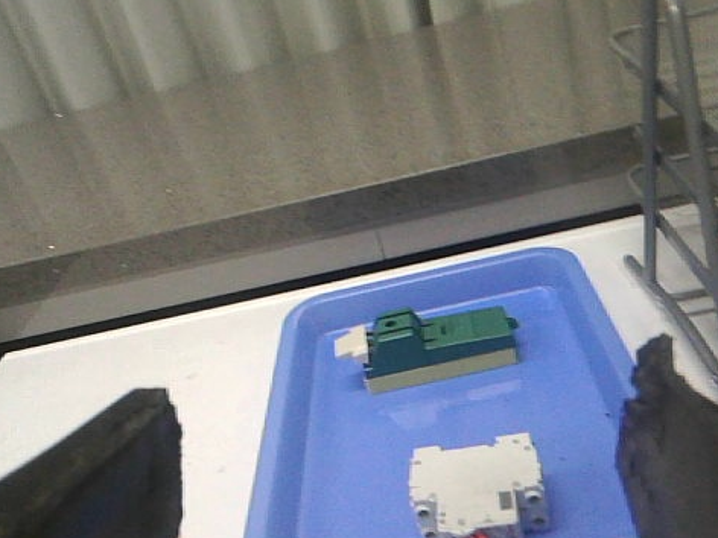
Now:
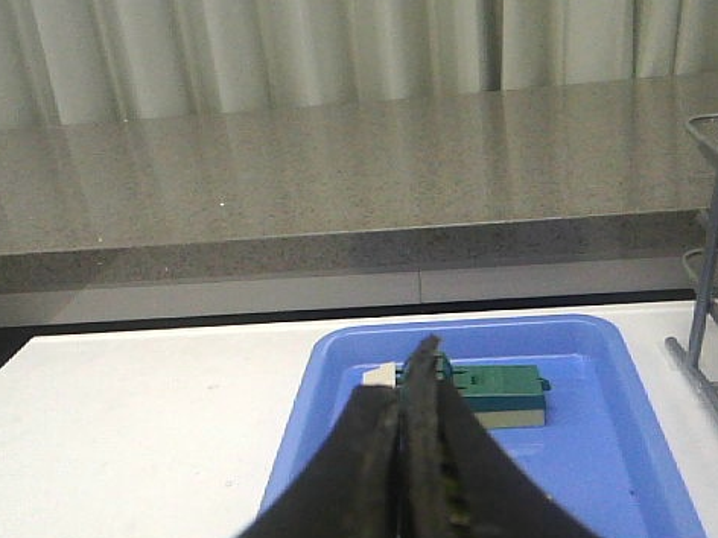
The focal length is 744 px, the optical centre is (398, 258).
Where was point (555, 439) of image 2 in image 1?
[529, 374]
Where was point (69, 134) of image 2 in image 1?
[3, 139]
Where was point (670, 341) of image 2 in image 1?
[627, 258]
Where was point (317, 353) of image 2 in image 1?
[288, 327]
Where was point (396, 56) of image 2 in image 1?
[322, 6]
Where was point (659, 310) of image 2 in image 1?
[613, 229]
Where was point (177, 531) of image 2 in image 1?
hidden
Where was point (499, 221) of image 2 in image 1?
[447, 166]
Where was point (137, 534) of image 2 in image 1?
hidden
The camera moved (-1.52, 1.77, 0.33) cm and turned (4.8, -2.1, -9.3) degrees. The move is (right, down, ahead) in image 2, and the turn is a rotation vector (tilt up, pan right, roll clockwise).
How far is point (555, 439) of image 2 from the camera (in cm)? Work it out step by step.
In image 1: (529, 374)
Lens distortion: small
Without the rotation = (529, 374) rotated by (-4.8, 2.1, 9.3) degrees = (534, 462)
Shift in y = 462 - 439 = 23 px
Pixels from centre = 462 - 258 = 204 px
Depth = (focal length * move down - pixels from centre * move ahead) / shift = (744 * 1.77 - 204 * 0.33) / 23 = (1316.88 - 67.32) / 23 = 1249.56 / 23 = 54.3 cm
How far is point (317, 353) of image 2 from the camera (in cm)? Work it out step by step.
In image 1: (288, 327)
Lens distortion: small
Without the rotation = (288, 327) rotated by (-4.8, 2.1, 9.3) degrees = (300, 373)
Shift in y = 373 - 353 = 20 px
Pixels from centre = 373 - 258 = 115 px
Depth = (focal length * move down - pixels from centre * move ahead) / shift = (744 * 1.77 - 115 * 0.33) / 20 = (1316.88 - 37.95) / 20 = 1278.93 / 20 = 63.9 cm
